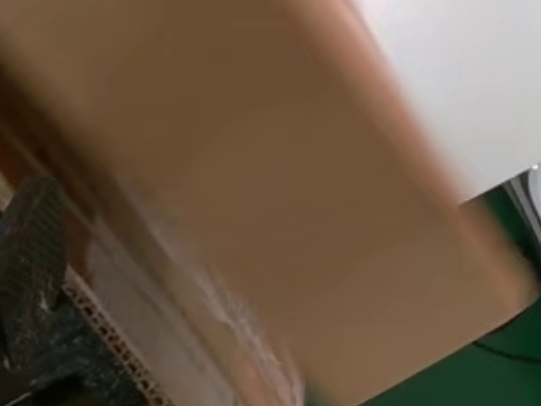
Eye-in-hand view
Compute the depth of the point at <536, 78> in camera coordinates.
43.9 cm
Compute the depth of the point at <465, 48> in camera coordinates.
42.6 cm
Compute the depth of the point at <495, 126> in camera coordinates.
45.3 cm
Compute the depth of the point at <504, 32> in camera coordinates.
42.3 cm
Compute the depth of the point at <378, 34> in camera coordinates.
41.6 cm
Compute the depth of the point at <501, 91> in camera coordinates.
44.1 cm
